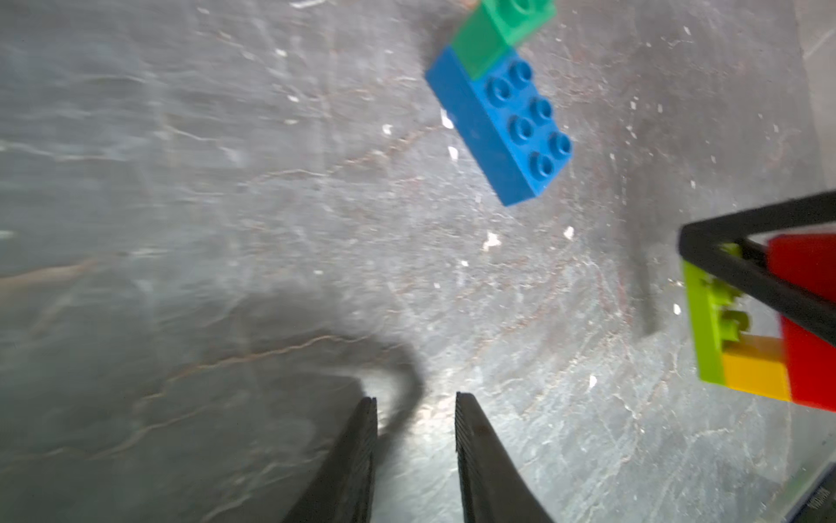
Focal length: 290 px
Hey, is the yellow brick @ (753, 356) within 7 cm of your fingertips right now? (Y/N)
Answer: N
Hey, is the small dark green studded brick @ (503, 22) within 20 cm of your fingertips right now? (Y/N)
Answer: Y
Hey, is the blue studded plastic brick @ (497, 110) within 6 cm of your fingertips right now? (Y/N)
Answer: N
